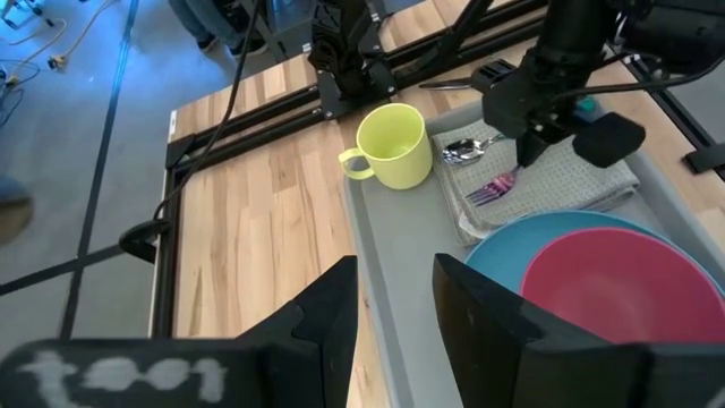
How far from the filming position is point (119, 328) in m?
1.728

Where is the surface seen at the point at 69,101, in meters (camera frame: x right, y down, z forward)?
(-2.459, -0.886, 3.016)

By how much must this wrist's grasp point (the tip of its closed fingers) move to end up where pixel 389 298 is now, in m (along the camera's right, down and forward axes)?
(0.020, 0.094, 0.347)

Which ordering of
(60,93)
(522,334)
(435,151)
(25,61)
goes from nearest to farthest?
(522,334) < (435,151) < (60,93) < (25,61)

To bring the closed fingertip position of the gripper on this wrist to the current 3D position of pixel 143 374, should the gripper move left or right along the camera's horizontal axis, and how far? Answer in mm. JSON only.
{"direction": "left", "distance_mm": 32}

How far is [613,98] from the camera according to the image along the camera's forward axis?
0.486 metres

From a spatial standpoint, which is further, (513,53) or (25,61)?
(25,61)

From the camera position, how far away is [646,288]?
33.7cm

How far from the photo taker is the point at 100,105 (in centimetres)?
281.8

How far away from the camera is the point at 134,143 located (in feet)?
7.961

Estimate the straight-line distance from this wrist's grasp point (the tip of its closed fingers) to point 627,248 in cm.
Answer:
32.8

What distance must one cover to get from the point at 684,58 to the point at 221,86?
251.2cm

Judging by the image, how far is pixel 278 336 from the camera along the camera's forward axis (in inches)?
2.41

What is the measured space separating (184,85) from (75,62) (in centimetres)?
166.8

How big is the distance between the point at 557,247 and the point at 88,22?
15.967ft

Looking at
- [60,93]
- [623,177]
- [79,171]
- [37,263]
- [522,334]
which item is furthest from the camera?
[60,93]

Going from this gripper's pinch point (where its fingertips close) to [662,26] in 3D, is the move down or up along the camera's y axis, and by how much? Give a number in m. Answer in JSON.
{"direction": "up", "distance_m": 0.159}

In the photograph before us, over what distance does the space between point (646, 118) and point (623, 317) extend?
0.269 metres

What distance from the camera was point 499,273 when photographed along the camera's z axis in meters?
0.417

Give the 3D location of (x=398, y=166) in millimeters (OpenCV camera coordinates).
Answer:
(41, -52, 459)

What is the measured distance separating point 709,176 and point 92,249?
2.561m

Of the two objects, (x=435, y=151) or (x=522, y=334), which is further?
(x=435, y=151)

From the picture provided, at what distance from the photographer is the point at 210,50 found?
2.660m

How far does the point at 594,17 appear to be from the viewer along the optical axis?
12.00 inches

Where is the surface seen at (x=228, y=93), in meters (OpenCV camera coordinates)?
(-0.285, -0.238, 0.761)

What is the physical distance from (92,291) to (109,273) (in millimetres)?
120
